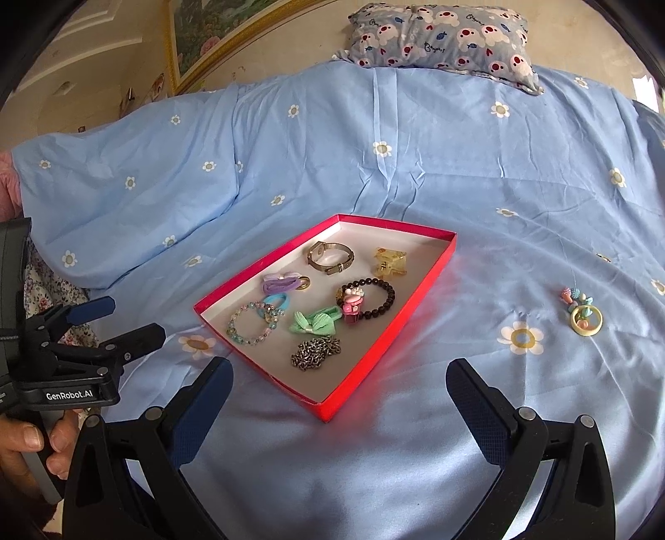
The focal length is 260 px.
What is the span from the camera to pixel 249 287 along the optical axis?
33.0 cm

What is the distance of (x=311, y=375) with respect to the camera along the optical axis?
0.670ft

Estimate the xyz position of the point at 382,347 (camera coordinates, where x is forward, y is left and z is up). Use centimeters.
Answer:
(19.8, -3.5, -5.0)

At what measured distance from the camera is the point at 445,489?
98 mm

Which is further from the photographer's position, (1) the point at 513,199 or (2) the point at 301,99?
(2) the point at 301,99

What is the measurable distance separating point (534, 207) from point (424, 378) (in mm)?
431

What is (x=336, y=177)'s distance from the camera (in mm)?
617

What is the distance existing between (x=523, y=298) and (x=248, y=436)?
11.47 inches

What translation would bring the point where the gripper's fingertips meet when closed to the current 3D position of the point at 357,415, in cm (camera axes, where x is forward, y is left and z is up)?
(3.1, -1.2, -5.4)

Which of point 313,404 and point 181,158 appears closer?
point 313,404

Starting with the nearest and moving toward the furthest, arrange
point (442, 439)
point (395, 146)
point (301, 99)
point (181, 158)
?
1. point (442, 439)
2. point (395, 146)
3. point (301, 99)
4. point (181, 158)

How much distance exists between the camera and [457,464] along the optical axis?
108 mm

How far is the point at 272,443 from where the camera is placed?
14.8 cm

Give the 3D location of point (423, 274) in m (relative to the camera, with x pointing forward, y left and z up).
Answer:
(0.296, -0.103, 0.012)

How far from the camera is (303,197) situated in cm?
66.1

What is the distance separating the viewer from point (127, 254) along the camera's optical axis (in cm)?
53.1

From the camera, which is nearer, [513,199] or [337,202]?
[513,199]

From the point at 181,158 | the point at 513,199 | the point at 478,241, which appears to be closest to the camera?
the point at 478,241

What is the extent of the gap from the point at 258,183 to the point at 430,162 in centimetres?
55.1

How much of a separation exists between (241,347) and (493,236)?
357mm

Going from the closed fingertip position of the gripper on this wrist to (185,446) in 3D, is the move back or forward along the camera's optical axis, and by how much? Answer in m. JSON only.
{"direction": "back", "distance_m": 0.071}

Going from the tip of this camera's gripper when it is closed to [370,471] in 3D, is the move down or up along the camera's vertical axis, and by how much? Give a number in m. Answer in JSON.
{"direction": "down", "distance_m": 0.070}

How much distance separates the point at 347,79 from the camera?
539 millimetres

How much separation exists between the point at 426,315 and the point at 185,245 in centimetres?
63.6

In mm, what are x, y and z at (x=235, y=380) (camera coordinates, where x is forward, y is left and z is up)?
(210, 94, -88)

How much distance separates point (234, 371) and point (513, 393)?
24.0 cm

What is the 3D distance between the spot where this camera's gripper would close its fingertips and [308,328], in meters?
0.114
